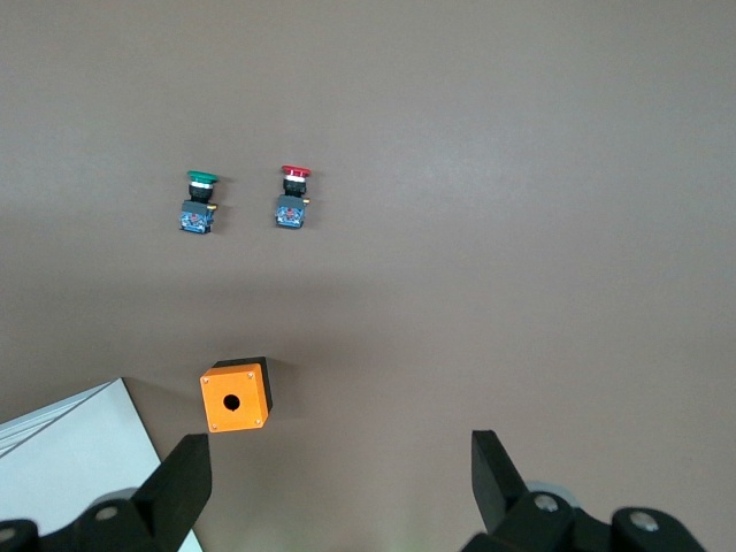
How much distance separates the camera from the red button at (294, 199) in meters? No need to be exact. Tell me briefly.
That's 0.57 meters.
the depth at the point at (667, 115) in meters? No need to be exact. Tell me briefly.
Around 0.58 meters.
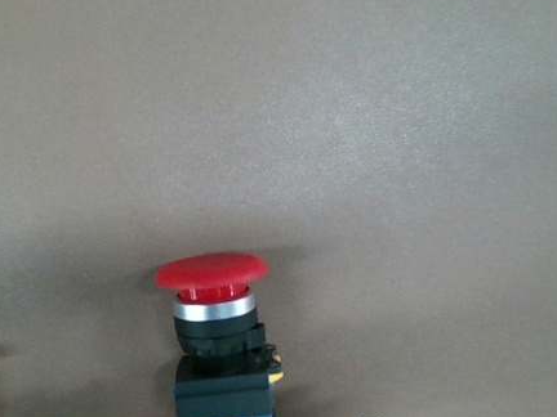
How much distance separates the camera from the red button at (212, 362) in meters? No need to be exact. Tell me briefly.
That's 0.17 meters.
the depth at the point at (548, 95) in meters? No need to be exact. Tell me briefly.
Around 0.20 meters.
